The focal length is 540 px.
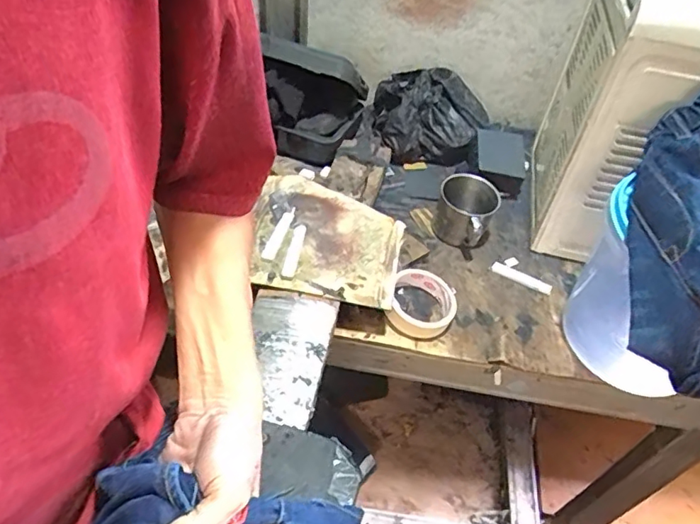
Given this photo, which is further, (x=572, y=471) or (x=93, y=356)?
(x=572, y=471)

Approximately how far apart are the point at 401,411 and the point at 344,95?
36.94 inches

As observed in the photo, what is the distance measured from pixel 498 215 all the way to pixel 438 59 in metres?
0.377

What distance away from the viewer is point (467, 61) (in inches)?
39.64

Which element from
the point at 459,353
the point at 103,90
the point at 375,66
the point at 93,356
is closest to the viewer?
the point at 103,90

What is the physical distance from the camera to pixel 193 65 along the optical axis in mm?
317

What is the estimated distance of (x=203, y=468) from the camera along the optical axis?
1.156 feet

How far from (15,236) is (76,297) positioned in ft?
0.188

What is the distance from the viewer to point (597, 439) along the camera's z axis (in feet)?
4.376

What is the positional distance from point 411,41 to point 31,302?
2.938 ft

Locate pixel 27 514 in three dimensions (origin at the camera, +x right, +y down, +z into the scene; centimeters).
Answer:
(-20.5, 16.1, 34.1)

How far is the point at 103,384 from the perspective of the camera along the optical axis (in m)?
0.352

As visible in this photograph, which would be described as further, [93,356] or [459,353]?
[459,353]

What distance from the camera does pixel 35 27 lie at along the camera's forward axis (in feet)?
0.700

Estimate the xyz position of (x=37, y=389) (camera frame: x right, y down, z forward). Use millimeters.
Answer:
(-175, 72, 302)

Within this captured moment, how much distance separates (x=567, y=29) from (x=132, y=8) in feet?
2.898

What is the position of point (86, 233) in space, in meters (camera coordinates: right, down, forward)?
(-0.138, -0.015, 0.281)

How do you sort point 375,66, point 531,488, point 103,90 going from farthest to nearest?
point 531,488, point 375,66, point 103,90

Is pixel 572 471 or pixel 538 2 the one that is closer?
pixel 538 2

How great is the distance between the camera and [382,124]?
0.919 meters

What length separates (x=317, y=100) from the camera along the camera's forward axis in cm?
83.7

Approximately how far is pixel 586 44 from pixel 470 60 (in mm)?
326

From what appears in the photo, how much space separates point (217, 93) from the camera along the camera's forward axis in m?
0.341
